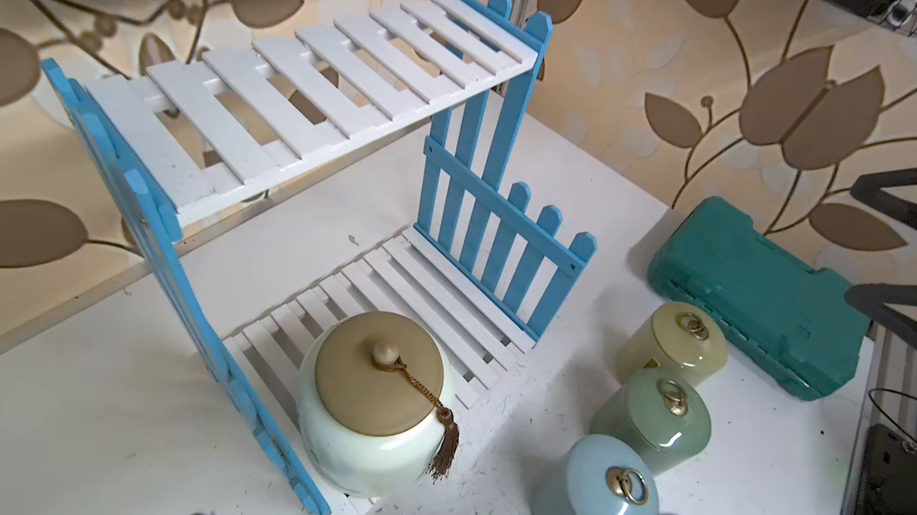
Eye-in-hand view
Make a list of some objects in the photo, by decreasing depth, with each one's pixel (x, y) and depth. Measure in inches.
- teal plastic case: [793, 319], 21.0 in
- white jar with beige lid: [681, 338], 17.3 in
- small green canister: [656, 412], 15.3 in
- white jar with beige lid: [365, 427], 12.0 in

